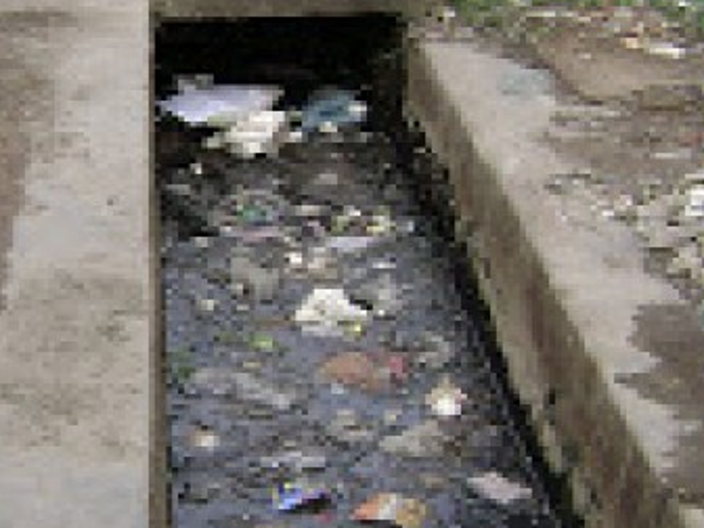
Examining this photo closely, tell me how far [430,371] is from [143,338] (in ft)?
4.08

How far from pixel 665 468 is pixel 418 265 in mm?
2199

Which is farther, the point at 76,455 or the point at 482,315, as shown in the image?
the point at 482,315

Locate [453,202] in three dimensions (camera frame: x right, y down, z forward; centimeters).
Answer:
(34, -21, 552)

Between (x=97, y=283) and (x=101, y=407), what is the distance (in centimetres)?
63

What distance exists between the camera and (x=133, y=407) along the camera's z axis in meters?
3.41

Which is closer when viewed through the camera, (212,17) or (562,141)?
(562,141)

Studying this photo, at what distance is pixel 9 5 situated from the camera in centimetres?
587

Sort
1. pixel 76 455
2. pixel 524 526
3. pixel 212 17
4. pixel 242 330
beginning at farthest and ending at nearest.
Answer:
pixel 212 17
pixel 242 330
pixel 524 526
pixel 76 455

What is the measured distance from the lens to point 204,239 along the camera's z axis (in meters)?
5.50

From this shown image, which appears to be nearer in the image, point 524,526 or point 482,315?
point 524,526

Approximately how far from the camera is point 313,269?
17.5 feet

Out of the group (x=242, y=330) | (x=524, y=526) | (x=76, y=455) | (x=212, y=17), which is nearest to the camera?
(x=76, y=455)

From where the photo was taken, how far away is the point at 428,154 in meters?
5.95

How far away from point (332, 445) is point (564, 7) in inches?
101

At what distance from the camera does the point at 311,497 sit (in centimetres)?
401

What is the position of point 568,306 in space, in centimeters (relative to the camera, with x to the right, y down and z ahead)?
(53, 10, 403)

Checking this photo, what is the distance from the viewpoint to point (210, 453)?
13.8ft

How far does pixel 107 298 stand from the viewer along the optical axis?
12.8ft

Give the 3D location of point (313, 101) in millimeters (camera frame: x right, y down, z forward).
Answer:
(-160, -673, 6886)

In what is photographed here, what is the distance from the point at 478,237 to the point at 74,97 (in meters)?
1.31

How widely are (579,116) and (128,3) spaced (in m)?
1.74

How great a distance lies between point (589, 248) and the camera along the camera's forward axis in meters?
4.35
